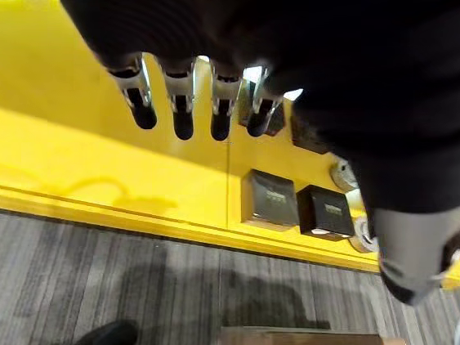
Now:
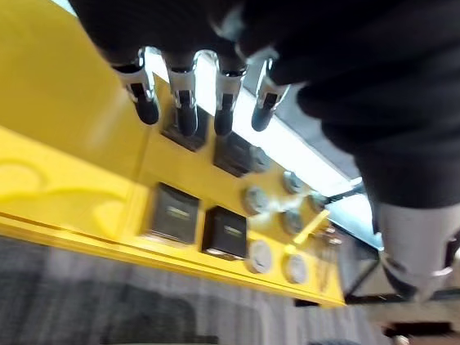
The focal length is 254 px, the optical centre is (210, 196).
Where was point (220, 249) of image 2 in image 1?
[324, 228]
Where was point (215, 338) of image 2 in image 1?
[325, 323]
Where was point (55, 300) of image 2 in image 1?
[178, 288]
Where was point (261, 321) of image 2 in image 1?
[373, 304]
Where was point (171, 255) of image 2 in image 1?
[275, 237]
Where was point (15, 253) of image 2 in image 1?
[143, 251]
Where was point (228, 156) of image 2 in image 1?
[312, 135]
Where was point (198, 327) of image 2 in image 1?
[306, 312]
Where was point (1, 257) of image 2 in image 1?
[133, 255]
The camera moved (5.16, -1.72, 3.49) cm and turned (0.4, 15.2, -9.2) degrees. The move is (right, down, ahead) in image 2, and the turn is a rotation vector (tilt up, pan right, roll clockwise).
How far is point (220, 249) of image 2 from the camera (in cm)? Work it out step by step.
Match in image 1: (324, 228)
Lens distortion: small
With the camera's turn undone = (324, 228) rotated by (-0.4, -15.2, 9.2) degrees = (244, 239)
Disparity in x = 244 − 220 = 24 px
Pixels from centre = 244 − 210 = 34 px
Depth = (focal length × move right − pixels from centre × move ahead) ÷ disparity = (254 × 5.16 − 34 × 3.49) ÷ 24 = (1310.64 − 118.66) ÷ 24 = 1191.98 ÷ 24 = 49.7 cm
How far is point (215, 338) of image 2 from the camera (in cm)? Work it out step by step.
Match in image 1: (325, 323)
Lens distortion: small
With the camera's turn undone = (325, 323) rotated by (-0.4, -15.2, 9.2) degrees = (232, 327)
Disparity in x = 232 − 215 = 17 px
Pixels from centre = 232 − 210 = 22 px
Depth = (focal length × move right − pixels from centre × move ahead) ÷ disparity = (254 × 5.16 − 22 × 3.49) ÷ 17 = (1310.64 − 76.78) ÷ 17 = 1233.86 ÷ 17 = 72.6 cm
